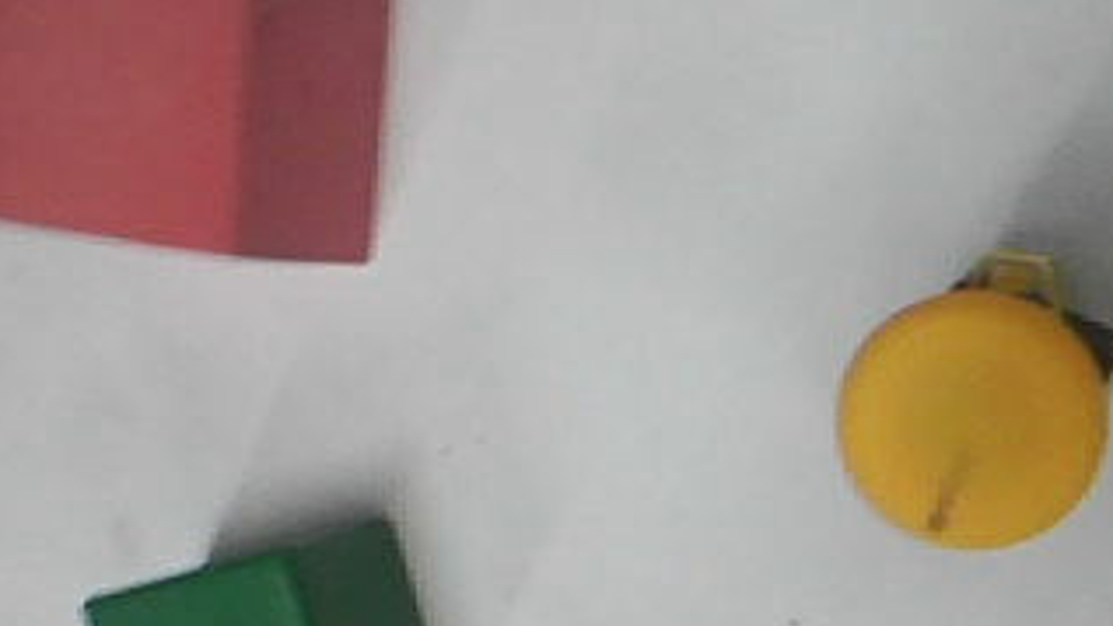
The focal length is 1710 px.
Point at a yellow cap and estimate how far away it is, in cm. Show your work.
Position in the image: (971, 414)
Edges: (841, 417), (1107, 417)
Apparent size = 1107 − 841 = 266 px
Physical size ≈ 3.6 cm
Depth = focal length × physical size ÷ apparent size = 1710 × 3.6 ÷ 266 = 23.1 cm
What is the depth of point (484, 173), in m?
0.339
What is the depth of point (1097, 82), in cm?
29.4
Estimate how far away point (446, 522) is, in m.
0.355
